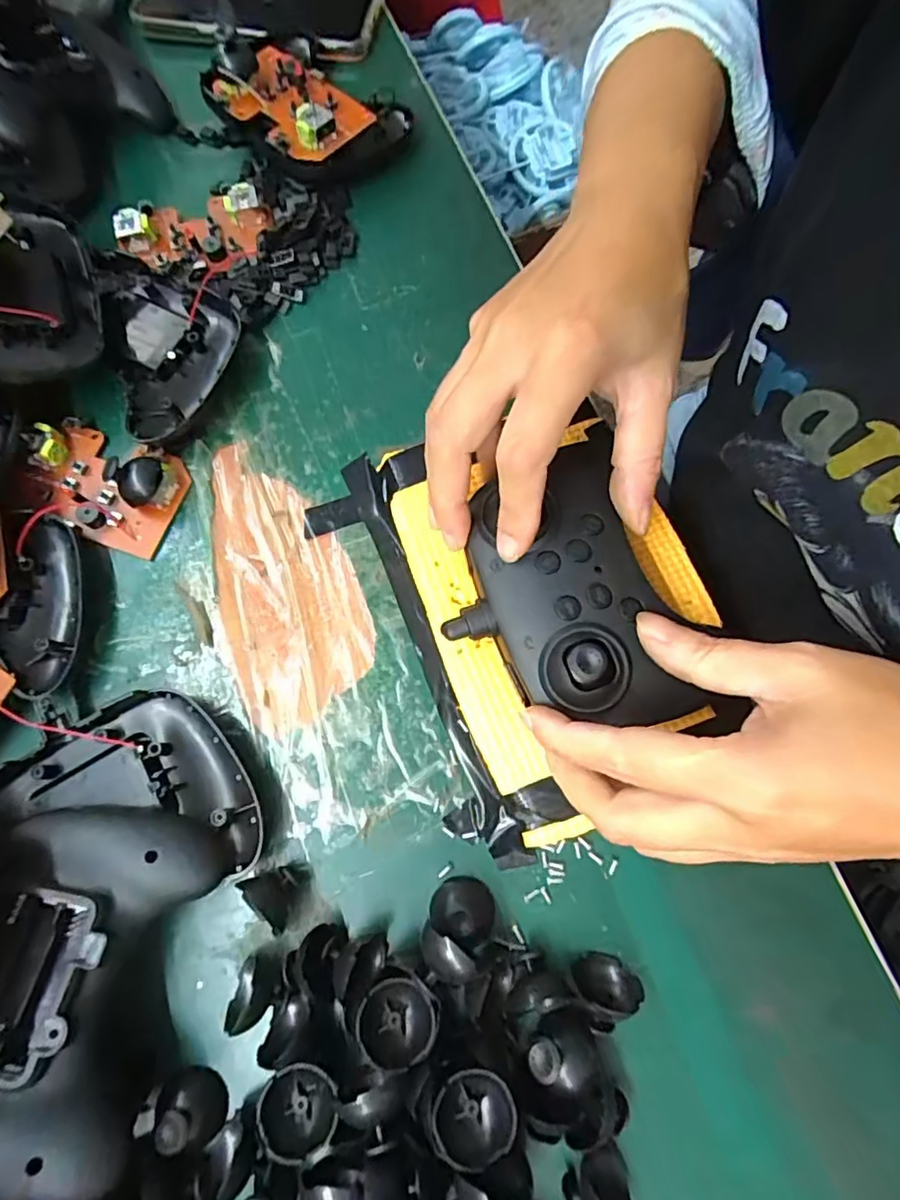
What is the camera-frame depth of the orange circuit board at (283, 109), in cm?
34.4
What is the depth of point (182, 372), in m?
0.312
